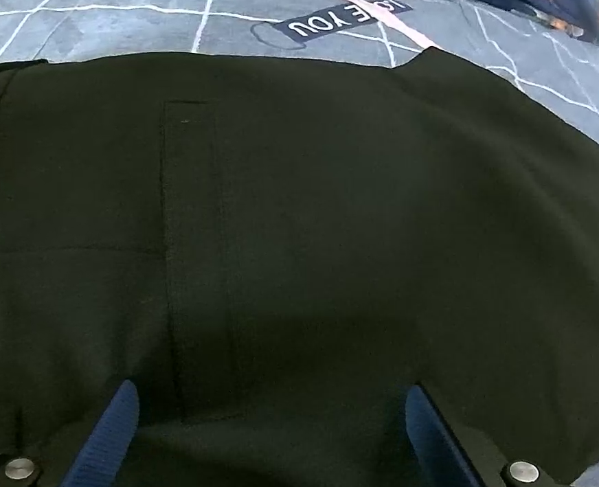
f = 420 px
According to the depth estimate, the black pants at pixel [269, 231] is 13 centimetres from the camera.
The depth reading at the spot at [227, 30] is 24 centimetres.
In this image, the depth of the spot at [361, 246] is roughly 14 centimetres.
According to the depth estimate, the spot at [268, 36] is 24 centimetres from the camera.
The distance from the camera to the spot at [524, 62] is 33 centimetres.
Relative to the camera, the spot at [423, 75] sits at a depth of 21 centimetres.
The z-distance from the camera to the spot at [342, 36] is 26 centimetres.
